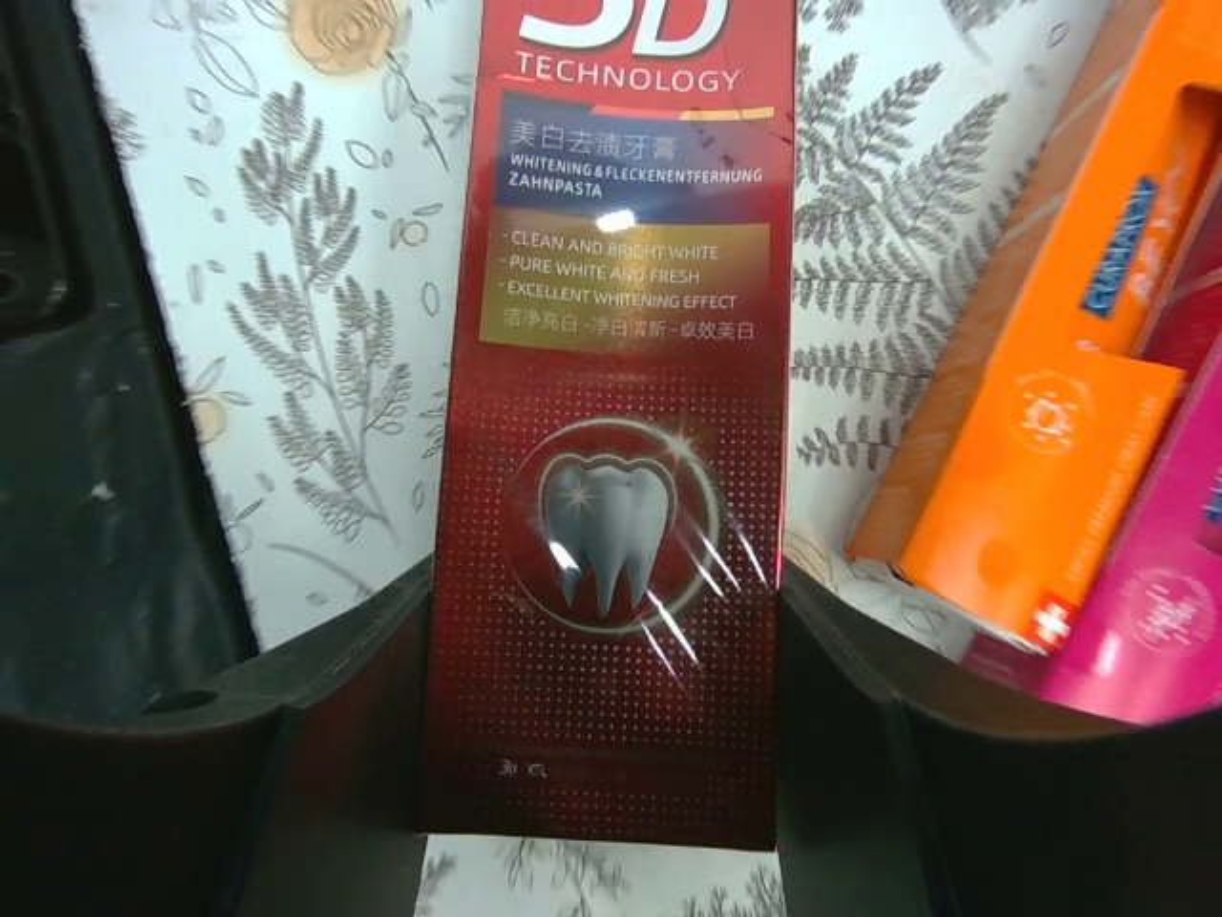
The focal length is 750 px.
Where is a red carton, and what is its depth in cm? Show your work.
Position in the image: (604, 640)
Edges: (449, 415), (783, 425)
Apparent size = √((783 − 449)² + (425 − 415)²) = 334 px
Real size ≈ 5.3 cm
Depth = focal length × real size / apparent size = 750 × 5.3 / 334 = 11.9 cm
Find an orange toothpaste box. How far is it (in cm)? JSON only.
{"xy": [1037, 425], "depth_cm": 14.4}
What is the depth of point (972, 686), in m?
0.079
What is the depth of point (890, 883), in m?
0.072
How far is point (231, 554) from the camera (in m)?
0.177
